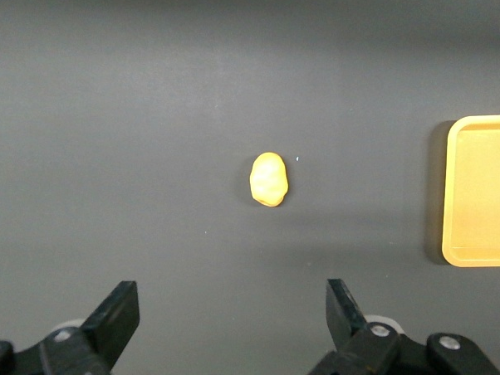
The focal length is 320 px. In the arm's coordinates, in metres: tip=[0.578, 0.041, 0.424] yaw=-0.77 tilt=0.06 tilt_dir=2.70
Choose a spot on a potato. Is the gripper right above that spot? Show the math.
Potato: at (268, 179)
Spot straight below the gripper: (260, 192)
Gap right in the image ≈ 0.014 m
Gap up in the image ≈ 0.022 m
Image right, in the arm's axes = (cos(yaw), sin(yaw)) = (cos(-0.77), sin(-0.77)) = (0.718, -0.696)
Image up, in the arm's axes = (-sin(yaw), cos(yaw)) = (0.696, 0.718)
Move = gap right × image right + gap up × image up = 0.014 × (0.718, -0.696) + 0.022 × (0.696, 0.718) = (0.025, 0.006) m
Goal = tip + move = (0.578, 0.041) + (0.025, 0.006) = (0.603, 0.047) m
Distance to move = √(0.025² + 0.006²) = 0.026 m
Lined up (within 0.02 m)? 0.026 ≥ 0.02, so no
